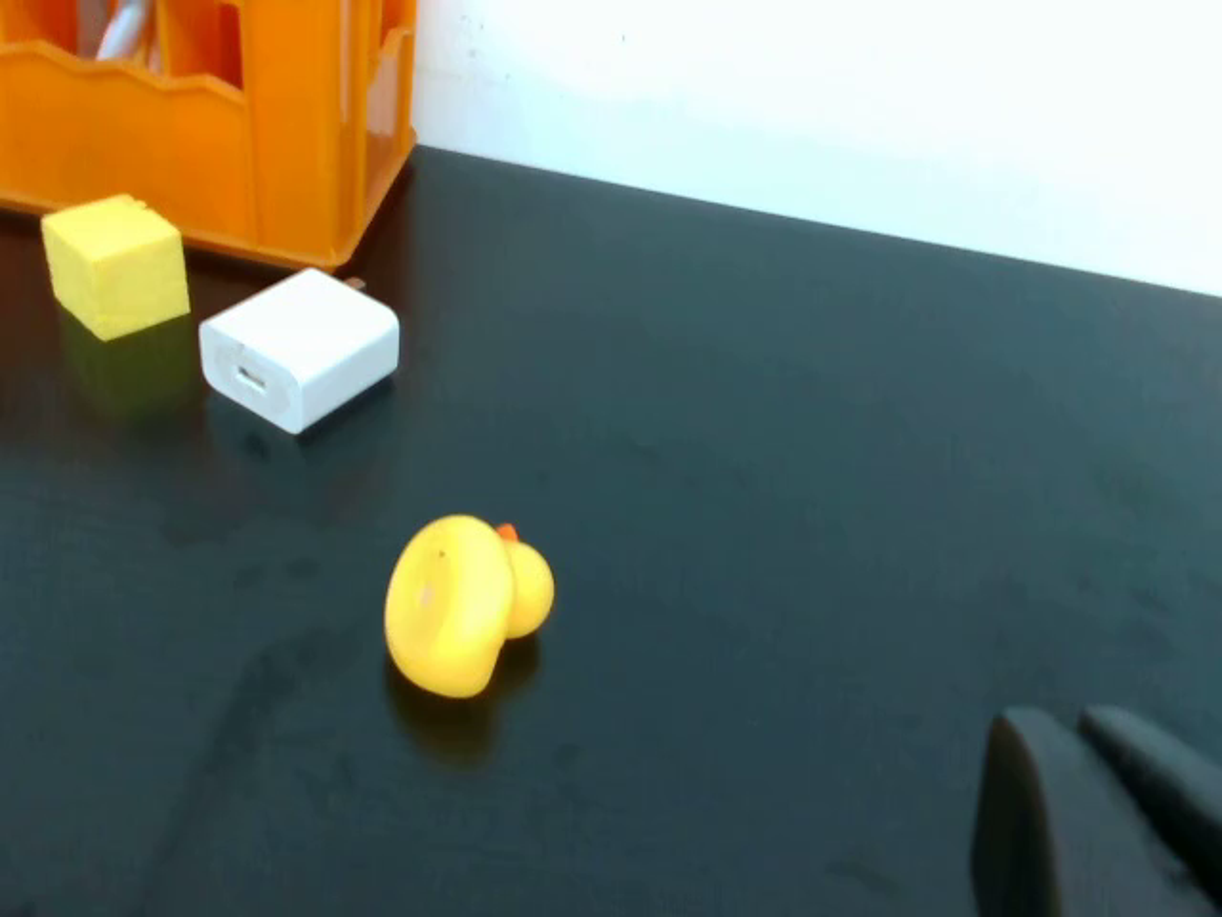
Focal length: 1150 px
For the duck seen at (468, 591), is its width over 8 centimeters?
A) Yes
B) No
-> B
